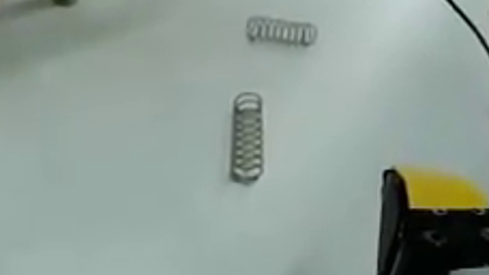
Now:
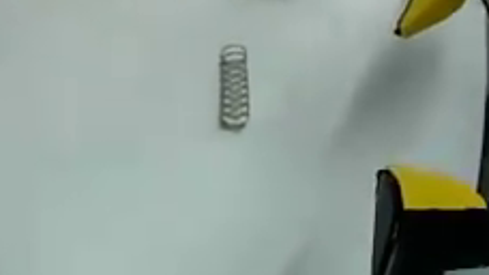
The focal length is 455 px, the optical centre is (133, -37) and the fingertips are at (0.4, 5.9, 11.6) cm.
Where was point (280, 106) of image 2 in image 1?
[293, 160]
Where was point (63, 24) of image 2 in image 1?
[73, 57]
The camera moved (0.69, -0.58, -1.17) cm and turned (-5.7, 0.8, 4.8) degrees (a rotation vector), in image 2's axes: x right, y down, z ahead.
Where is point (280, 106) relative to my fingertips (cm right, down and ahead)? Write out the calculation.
Match in image 1: (293, 160)
Lens distortion: too large to triangulate
Depth by eye ≈ 23.5 cm
Right of the camera ≈ 8.2 cm
Down from the camera ≈ 7.9 cm
From the fingertips = (right, down, depth) - fingertips = (8.2, 7.9, 23.5) - (0.4, 5.9, 11.6) = (7.8, 2.0, 11.9) cm
Between the fingers? no
